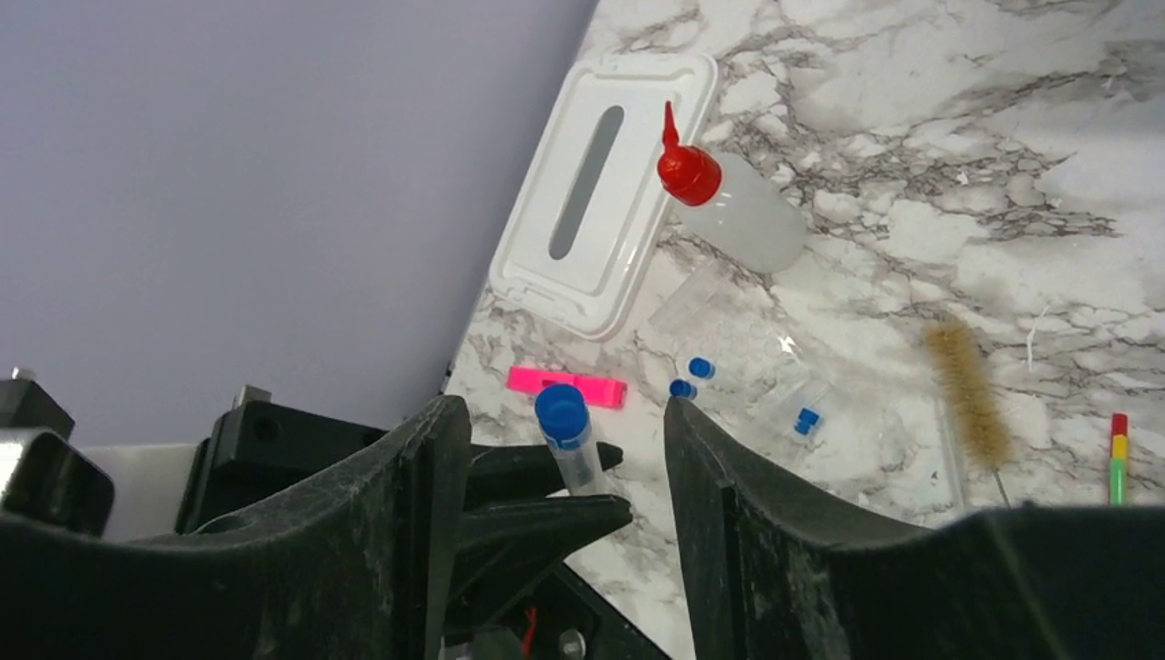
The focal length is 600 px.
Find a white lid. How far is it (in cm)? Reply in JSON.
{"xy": [563, 271], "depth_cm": 61.2}
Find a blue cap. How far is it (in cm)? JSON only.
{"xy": [559, 406], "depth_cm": 15.4}
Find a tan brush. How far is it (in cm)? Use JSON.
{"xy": [948, 336], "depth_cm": 37.5}
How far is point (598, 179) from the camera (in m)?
0.609
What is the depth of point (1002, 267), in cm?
36.5
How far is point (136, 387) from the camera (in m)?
0.562
